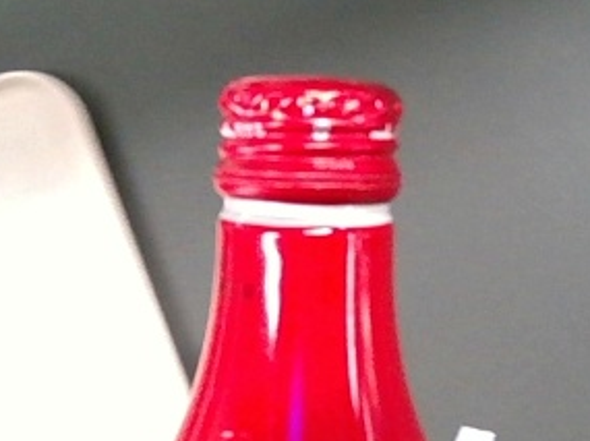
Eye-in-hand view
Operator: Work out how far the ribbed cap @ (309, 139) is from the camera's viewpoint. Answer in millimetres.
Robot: Roughly 108 millimetres.
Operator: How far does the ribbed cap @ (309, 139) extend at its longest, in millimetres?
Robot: Around 25 millimetres, longest side.
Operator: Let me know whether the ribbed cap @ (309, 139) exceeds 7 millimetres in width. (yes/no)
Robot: yes
